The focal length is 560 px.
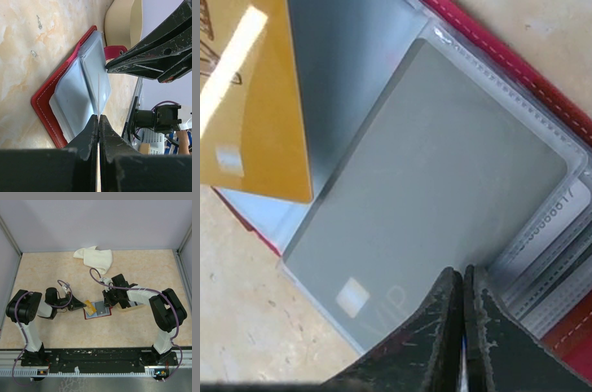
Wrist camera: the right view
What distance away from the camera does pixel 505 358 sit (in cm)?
8.4

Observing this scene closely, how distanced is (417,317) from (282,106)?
74 mm

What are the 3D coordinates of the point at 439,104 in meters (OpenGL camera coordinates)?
(0.012, 0.024, -0.146)

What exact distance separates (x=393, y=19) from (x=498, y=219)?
0.062m

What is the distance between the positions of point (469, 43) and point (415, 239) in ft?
0.181

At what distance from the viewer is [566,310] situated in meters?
0.144

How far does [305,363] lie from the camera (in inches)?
8.32

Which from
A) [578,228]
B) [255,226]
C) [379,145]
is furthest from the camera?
[255,226]

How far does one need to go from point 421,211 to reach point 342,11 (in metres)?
0.061

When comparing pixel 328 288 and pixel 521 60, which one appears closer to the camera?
pixel 521 60

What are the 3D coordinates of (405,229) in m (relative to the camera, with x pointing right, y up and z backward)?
(0.003, -0.009, -0.158)

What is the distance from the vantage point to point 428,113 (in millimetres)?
149

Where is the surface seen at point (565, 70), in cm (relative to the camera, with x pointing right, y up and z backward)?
(4.5, 3.3, -14.3)

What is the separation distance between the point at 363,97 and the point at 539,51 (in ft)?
0.170

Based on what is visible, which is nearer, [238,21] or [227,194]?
[238,21]

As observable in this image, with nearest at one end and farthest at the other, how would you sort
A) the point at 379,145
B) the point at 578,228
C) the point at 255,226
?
1. the point at 578,228
2. the point at 379,145
3. the point at 255,226

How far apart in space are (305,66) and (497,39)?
5.8 cm

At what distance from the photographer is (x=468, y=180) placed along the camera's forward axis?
0.476 ft

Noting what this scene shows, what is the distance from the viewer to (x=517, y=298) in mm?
144

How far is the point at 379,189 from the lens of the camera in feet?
0.526

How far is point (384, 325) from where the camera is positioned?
0.167m

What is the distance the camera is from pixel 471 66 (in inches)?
5.53

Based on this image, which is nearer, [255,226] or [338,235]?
[338,235]
